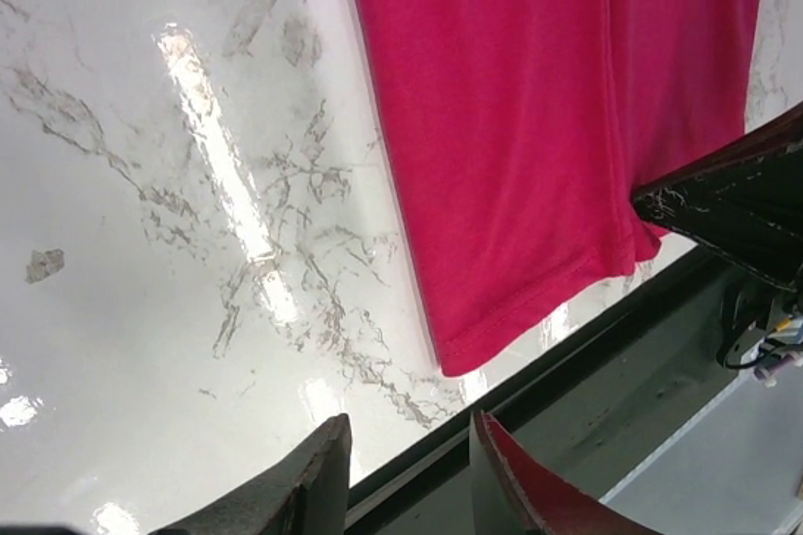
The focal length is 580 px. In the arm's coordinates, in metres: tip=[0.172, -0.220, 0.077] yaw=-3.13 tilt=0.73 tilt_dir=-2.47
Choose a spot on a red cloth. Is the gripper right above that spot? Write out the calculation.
Red cloth: pixel (530, 109)
Where the gripper would land: (290, 334)
Error right in the picture: about 0.104 m
Error up in the picture: about 0.070 m
Picture right, in the arm's axes = (cos(yaw), sin(yaw)) = (cos(-3.13), sin(-3.13)) = (-1.000, -0.012)
Picture up, in the arm's axes = (-sin(yaw), cos(yaw)) = (0.012, -1.000)
Move = error right * picture right + error up * picture up = 0.104 * (-1.000, -0.012) + 0.070 * (0.012, -1.000) = (-0.103, -0.071) m
Goal = tip + move = (0.172, -0.220) + (-0.103, -0.071) = (0.069, -0.291) m
Distance to move = sqrt((-0.103)^2 + (-0.071)^2) = 0.125 m
Lined up (within 0.02 m)? 0.125 >= 0.02, so no
